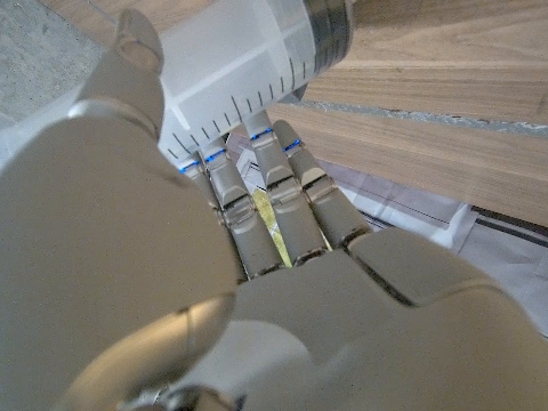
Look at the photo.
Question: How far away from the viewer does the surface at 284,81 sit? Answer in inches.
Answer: 5.1

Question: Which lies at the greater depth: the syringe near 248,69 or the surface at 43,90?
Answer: surface at 43,90

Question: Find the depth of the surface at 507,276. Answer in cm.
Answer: 39.9

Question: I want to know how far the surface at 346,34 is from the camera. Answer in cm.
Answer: 12.5

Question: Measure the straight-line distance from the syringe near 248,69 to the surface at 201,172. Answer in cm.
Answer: 5.4

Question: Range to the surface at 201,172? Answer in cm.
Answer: 13.9

